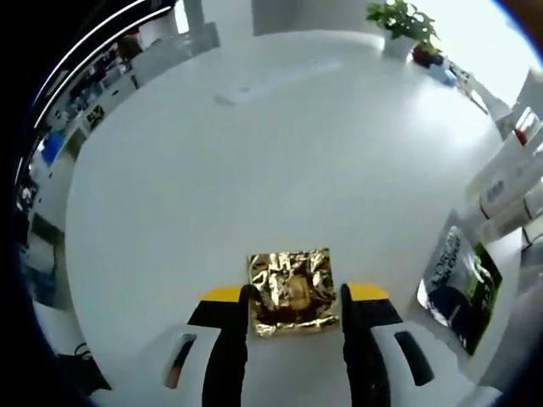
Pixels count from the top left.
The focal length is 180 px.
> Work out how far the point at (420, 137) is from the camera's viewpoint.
approx. 19.5 centimeters
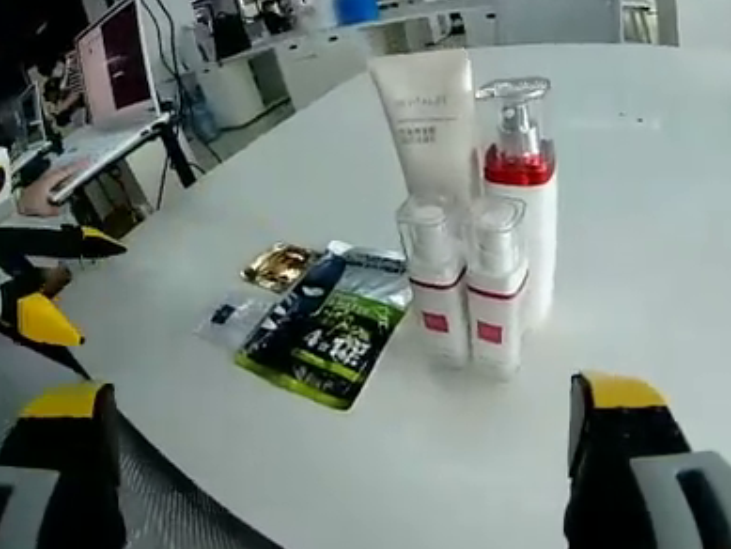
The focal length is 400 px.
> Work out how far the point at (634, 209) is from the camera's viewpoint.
approx. 31.4 centimeters
